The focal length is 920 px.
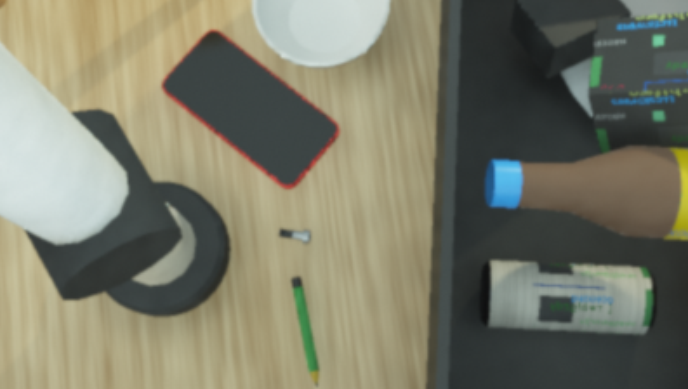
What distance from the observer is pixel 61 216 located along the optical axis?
49.3cm

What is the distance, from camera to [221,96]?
2.638ft

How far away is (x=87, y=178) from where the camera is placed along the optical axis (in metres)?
0.488

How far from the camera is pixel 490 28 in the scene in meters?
0.808

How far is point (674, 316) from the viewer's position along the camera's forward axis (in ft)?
2.444

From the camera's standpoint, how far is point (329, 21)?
81.8 centimetres
